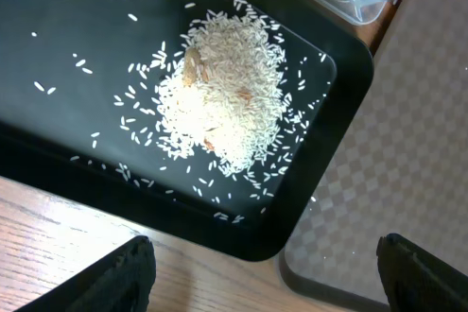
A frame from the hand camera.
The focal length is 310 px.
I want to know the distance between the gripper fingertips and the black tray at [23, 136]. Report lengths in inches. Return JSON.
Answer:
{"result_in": 8}
